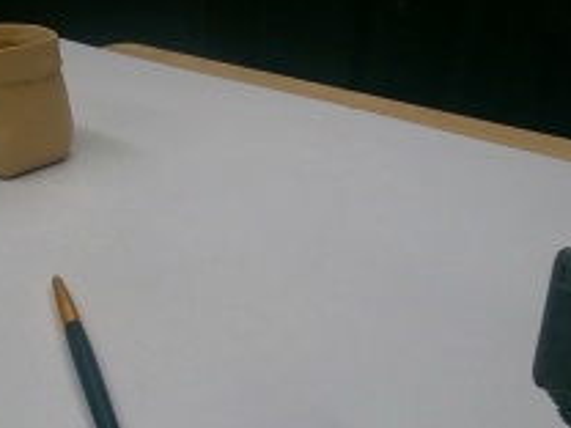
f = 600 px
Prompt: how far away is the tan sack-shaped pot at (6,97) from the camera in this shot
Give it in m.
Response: 0.319

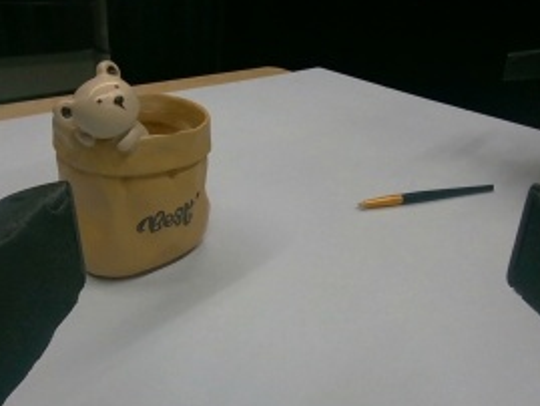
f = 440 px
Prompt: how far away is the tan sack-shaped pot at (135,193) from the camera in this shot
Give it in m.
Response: 0.205

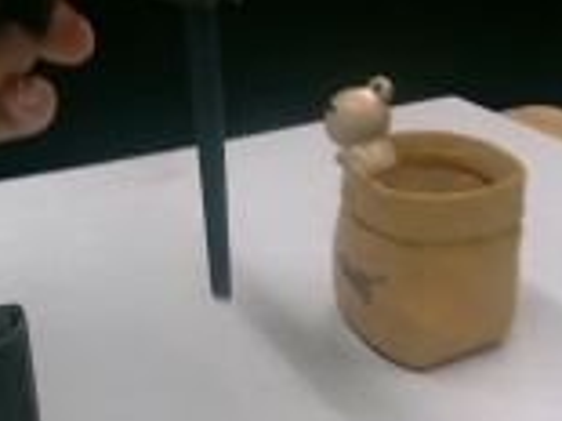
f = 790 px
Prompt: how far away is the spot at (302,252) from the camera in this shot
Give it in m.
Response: 0.418

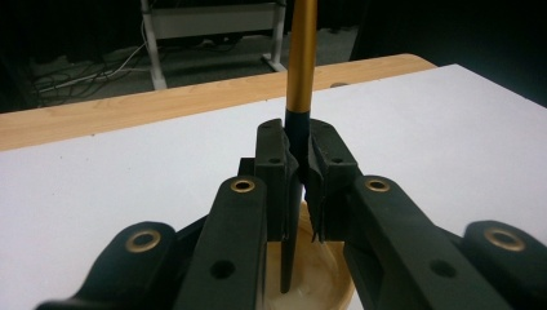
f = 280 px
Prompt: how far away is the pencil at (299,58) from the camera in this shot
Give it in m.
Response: 0.095

